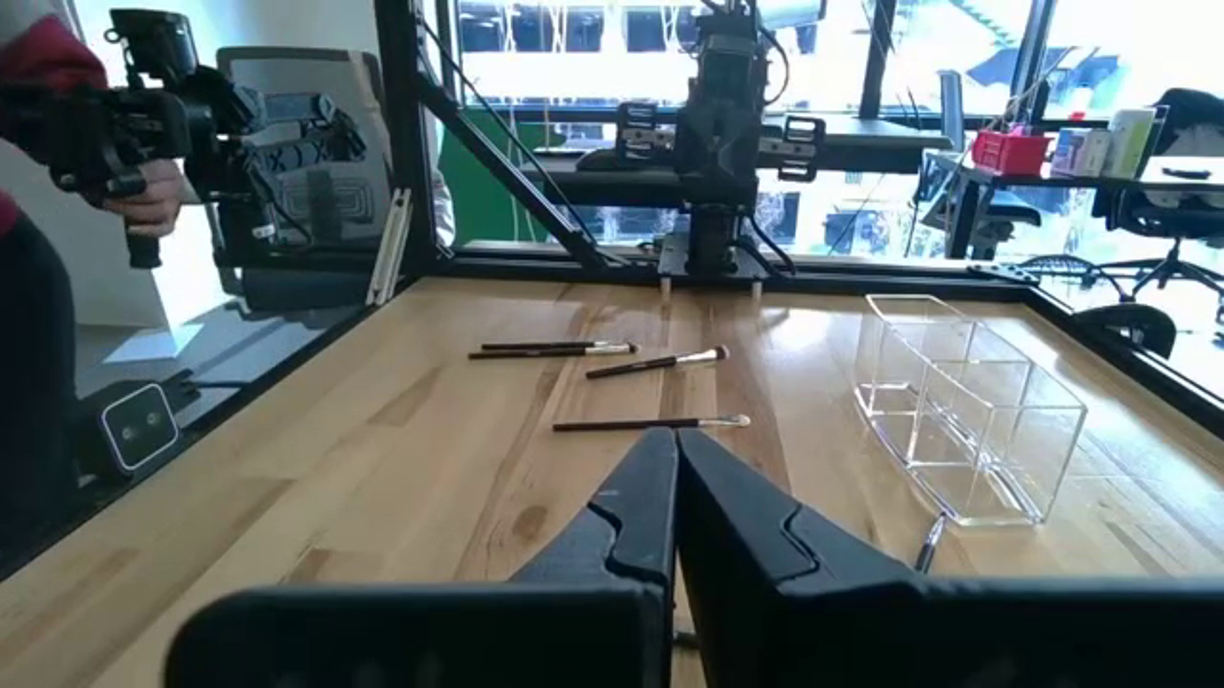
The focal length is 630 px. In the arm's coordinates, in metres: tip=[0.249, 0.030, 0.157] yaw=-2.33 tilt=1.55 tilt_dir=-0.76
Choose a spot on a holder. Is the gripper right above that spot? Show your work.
Holder: pixel (976, 419)
Going straight down, the gripper lands: below the image
Offset right in the image ≈ 0.253 m
Offset up in the image ≈ 0.317 m
Image right, in the arm's axes = (cos(yaw), sin(yaw)) = (cos(-2.33), sin(-2.33)) = (-0.688, -0.725)
Image up, in the arm's axes = (-sin(yaw), cos(yaw)) = (0.725, -0.688)
Move = offset right × image right + offset up × image up = 0.253 × (-0.688, -0.725) + 0.317 × (0.725, -0.688) = (0.056, -0.402) m
Target = tip + move = (0.249, 0.030) + (0.056, -0.402) = (0.305, -0.372) m
Distance to move = √(0.056² + (-0.402)²) = 0.406 m
Lined up (within 0.02 m)? 0.406 ≥ 0.02, so no
